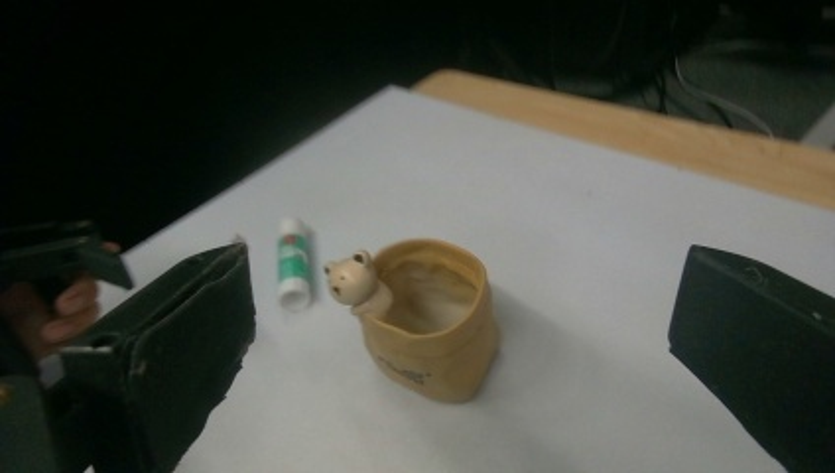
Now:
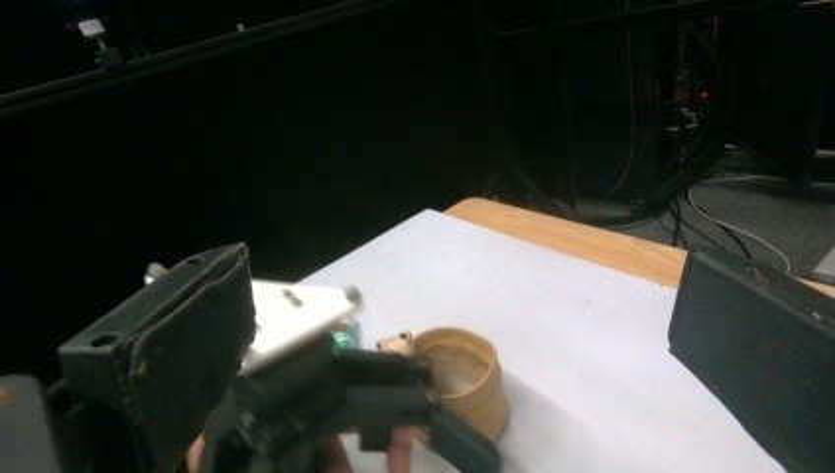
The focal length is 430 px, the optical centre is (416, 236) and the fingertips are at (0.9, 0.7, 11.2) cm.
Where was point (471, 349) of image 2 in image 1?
[451, 266]
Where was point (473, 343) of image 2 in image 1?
[454, 259]
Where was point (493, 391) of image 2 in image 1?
[481, 321]
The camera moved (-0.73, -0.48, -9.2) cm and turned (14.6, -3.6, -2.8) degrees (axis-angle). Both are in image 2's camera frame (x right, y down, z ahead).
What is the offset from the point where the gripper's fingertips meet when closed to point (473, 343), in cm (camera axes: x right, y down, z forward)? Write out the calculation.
Match in image 1: (454, 259)
Lens distortion: small
Without the rotation = (454, 259) rotated by (-14.6, 3.6, 2.8) degrees = (480, 376)
Shift in y = 376 - 343 = 33 px
Pixels from centre = 376 - 236 = 140 px
Depth = (focal length * move down - pixels from centre * move ahead) / shift = (430 * (-0.48) - 140 * (-9.2)) / 33 = (-206.4 - (-1288)) / 33 = 1081.6 / 33 = 32.8 cm
Right of the camera = (x - centre x) * depth / focal length = (473 - 416) * 32.8 / 430 = 4.3 cm
Down from the camera = (y - centre y) * depth / focal length = (343 - 236) * 32.8 / 430 = 8.2 cm
From the fingertips = (right, down, depth) - fingertips = (4.3, 8.2, 32.8) - (0.9, 0.7, 11.2) = (3.4, 7.5, 21.6) cm
Would closing now pinch that exact spot? no
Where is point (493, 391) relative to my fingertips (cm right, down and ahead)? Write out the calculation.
Match in image 1: (481, 321)
Lens distortion: small
Without the rotation = (481, 321) rotated by (-14.6, 3.6, 2.8) degrees = (509, 450)
Shift in y = 450 - 391 = 59 px
Pixels from centre = 450 - 236 = 214 px
Depth = (focal length * move down - pixels from centre * move ahead) / shift = (430 * (-0.48) - 214 * (-9.2)) / 59 = (-206.4 - (-1968.8)) / 59 = 1762.4 / 59 = 29.9 cm
Right of the camera = (x - centre x) * depth / focal length = (493 - 416) * 29.9 / 430 = 5.4 cm
Down from the camera = (y - centre y) * depth / focal length = (391 - 236) * 29.9 / 430 = 10.8 cm
From the fingertips = (right, down, depth) - fingertips = (5.4, 10.8, 29.9) - (0.9, 0.7, 11.2) = (4.5, 10.1, 18.7) cm
Would closing now pinch that exact spot? no
